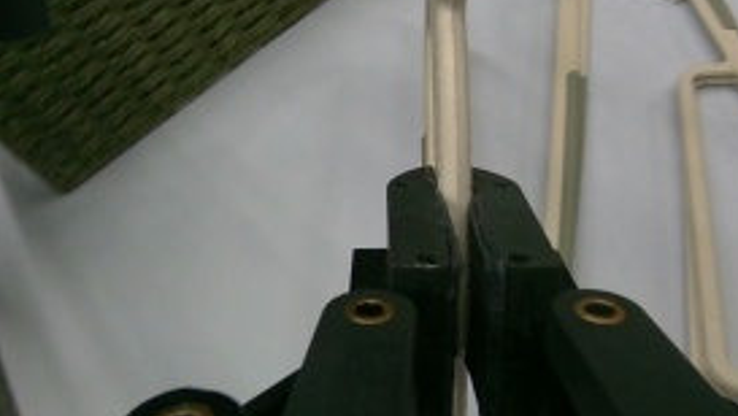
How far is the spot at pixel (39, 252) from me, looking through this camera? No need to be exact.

35 centimeters

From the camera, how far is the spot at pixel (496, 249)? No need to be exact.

8 centimeters

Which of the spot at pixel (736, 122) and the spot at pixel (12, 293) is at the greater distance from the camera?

The spot at pixel (12, 293)

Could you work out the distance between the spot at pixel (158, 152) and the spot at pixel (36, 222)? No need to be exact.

8 centimeters

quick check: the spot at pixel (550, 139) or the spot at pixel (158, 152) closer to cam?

The spot at pixel (550, 139)

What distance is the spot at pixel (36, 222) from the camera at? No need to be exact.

37 centimeters

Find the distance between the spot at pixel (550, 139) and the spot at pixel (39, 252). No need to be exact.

30 centimeters

